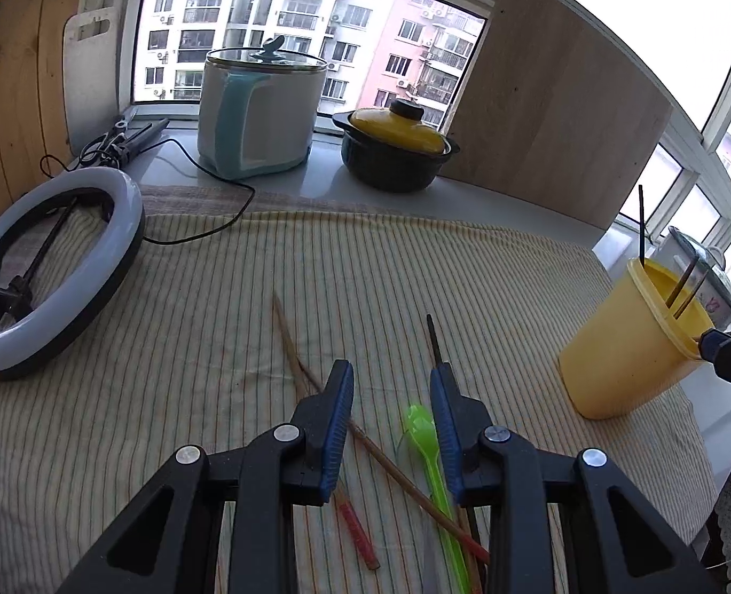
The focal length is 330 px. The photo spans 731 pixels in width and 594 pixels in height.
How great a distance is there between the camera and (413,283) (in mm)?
331

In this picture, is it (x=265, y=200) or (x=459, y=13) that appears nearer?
(x=265, y=200)

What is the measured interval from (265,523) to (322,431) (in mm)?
32

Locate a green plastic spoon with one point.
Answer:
(431, 457)

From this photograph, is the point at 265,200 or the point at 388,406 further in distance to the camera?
the point at 265,200

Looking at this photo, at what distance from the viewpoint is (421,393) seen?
247 mm

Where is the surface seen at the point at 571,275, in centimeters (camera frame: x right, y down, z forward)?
(32.0, -3.2, 44.3)

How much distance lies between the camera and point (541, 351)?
312 millimetres

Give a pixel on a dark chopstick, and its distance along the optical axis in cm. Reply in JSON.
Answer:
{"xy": [433, 335], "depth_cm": 28.7}

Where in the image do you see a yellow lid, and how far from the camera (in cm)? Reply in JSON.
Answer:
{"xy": [397, 129], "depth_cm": 40.0}

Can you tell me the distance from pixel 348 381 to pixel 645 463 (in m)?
0.375

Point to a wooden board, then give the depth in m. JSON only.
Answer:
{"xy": [558, 110], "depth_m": 0.467}

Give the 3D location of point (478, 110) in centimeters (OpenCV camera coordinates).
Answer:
(18.6, -31.6, 46.9)

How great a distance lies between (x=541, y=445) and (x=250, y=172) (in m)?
0.432

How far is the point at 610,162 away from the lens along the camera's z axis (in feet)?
1.805

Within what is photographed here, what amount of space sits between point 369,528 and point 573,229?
0.691 m

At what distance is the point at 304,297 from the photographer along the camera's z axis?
0.281 m

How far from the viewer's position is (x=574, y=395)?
0.269 meters

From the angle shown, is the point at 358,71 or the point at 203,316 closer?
the point at 203,316

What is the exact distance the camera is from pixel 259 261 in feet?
0.963

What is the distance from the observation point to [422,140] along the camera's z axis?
407mm

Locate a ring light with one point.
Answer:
(51,276)

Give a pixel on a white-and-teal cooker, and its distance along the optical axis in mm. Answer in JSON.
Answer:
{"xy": [260, 110], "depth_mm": 313}
